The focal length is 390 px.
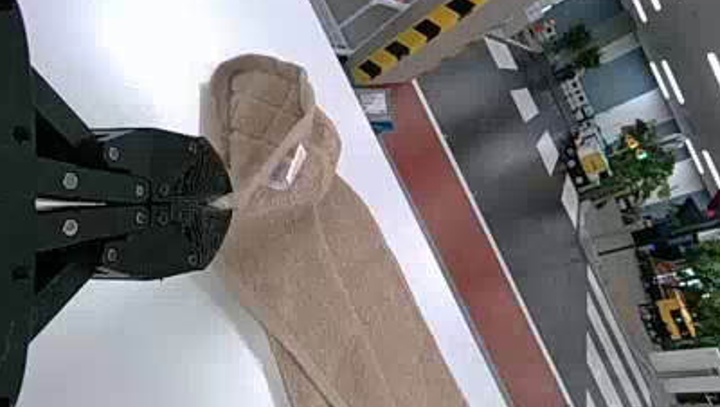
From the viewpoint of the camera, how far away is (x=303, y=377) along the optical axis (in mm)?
271

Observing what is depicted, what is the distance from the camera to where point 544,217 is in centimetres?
477.9

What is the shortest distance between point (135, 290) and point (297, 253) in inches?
4.44

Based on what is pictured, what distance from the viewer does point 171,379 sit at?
0.737ft

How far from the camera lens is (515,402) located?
233.5cm

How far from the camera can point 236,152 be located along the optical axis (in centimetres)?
29.4

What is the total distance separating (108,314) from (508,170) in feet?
14.434

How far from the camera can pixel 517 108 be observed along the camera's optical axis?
236.62 inches

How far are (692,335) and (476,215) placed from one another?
691.5 cm

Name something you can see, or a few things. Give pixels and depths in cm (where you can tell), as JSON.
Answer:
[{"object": "brown towel", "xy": [341, 287], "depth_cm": 32.1}, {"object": "white label", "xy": [287, 168]}]

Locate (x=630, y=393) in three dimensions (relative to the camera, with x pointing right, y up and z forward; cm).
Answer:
(342.2, -240.1, 485.2)

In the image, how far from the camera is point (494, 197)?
11.483 ft

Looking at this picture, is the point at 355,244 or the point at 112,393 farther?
the point at 355,244

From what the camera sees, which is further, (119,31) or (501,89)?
(501,89)

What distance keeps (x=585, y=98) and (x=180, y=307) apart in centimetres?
1498.5

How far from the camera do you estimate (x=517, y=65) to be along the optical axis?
304.71 inches

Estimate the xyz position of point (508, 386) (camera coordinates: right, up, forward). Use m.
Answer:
(0.903, -1.111, 2.348)

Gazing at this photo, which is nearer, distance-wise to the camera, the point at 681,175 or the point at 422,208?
the point at 422,208
